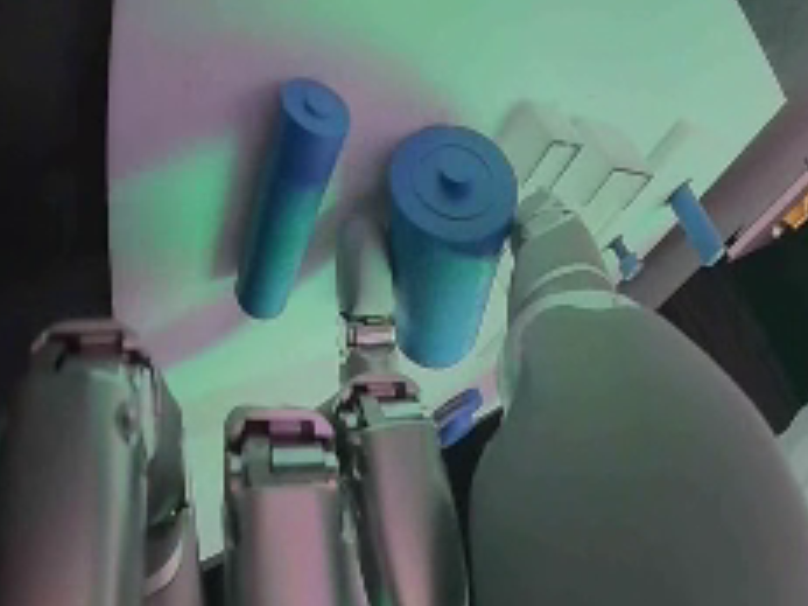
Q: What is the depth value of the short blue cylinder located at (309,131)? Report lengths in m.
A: Around 0.079 metres
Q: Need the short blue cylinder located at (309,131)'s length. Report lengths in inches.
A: Around 1.9 inches
